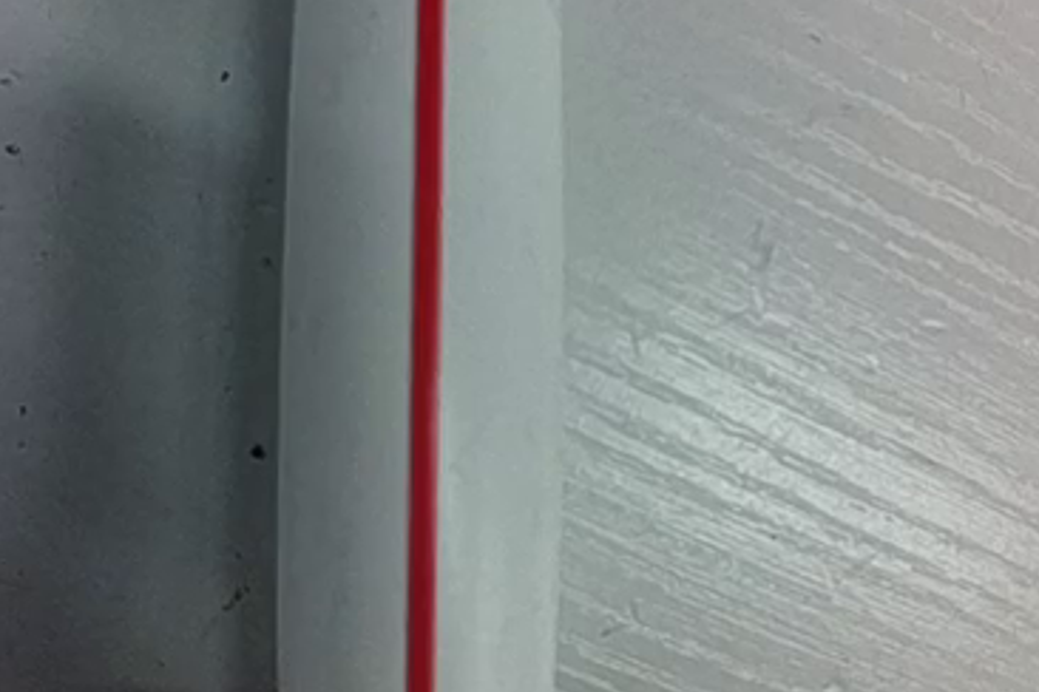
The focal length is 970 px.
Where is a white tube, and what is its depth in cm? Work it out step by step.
Position in the image: (364, 321)
Edges: (285, 289), (561, 294)
Size in pixels = sqrt((561 - 285)**2 + (294 - 289)**2) = 276 px
Real size ~ 2.5 cm
Distance from the camera = focal length * real size / size in pixels = 970 * 2.5 / 276 = 8.8 cm
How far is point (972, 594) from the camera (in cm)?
9.5
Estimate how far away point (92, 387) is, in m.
0.099
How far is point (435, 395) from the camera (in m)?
0.080
